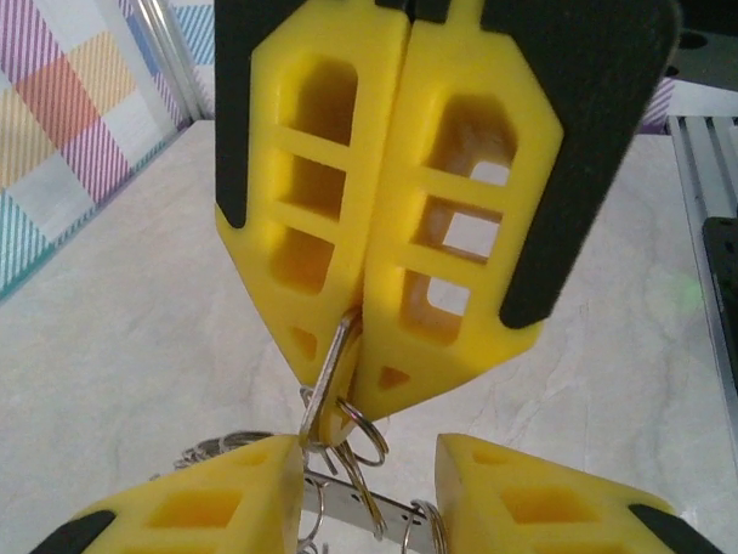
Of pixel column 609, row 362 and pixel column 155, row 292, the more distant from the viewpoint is pixel column 155, row 292.
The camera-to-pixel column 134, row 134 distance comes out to twenty-nine inches.
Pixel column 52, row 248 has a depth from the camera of twenty-five inches.
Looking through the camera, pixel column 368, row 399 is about three inches away.
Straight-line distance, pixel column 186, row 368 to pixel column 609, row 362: fourteen inches.
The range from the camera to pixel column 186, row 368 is seventeen inches.
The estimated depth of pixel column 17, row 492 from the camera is fifteen inches.
